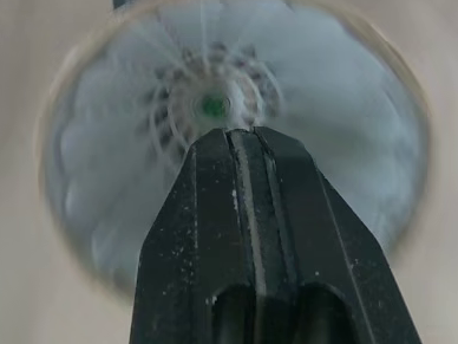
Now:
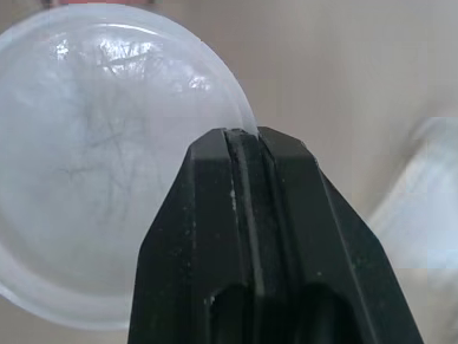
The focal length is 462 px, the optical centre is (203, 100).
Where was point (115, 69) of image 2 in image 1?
moved
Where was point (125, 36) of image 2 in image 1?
moved
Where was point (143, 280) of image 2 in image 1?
on the gripper
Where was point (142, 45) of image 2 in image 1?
moved
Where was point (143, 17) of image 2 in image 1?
moved
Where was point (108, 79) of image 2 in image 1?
moved
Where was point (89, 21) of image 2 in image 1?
moved
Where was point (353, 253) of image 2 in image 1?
on the gripper
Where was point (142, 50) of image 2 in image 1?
moved
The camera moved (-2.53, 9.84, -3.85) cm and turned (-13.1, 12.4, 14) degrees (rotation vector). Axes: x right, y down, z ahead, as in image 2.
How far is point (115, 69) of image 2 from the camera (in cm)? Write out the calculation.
Same point in image 1: it moved, so can't triangulate
Depth by eye ≈ 11.1 cm
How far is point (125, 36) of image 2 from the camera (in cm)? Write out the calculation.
Same point in image 1: it moved, so can't triangulate
Depth by eye ≈ 10.9 cm
